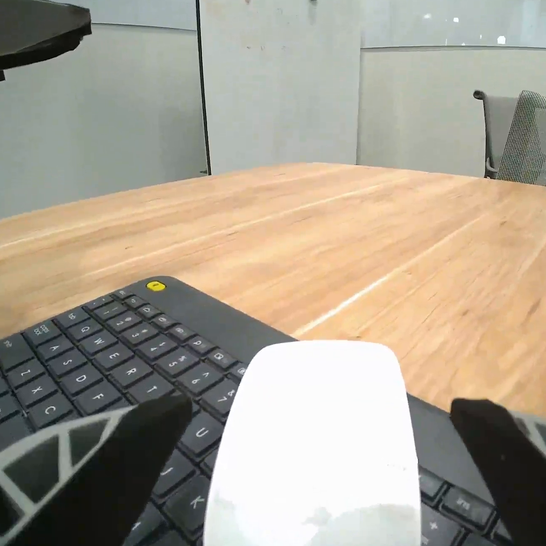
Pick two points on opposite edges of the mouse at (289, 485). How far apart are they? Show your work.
True size ≈ 5.6 cm
Opposite edges: (209, 485), (419, 485)
Size in pixels = 419 − 209 = 210 px
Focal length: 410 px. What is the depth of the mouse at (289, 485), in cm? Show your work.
Depth = focal length × true size / size in pixels = 410 × 5.6 / 210 = 10.9 cm
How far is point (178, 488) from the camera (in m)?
0.126
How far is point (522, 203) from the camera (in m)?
0.595
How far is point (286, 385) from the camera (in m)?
0.136
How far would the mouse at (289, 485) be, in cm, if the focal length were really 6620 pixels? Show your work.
Depth = focal length × true size / size in pixels = 6620 × 5.6 / 210 = 176.5 cm
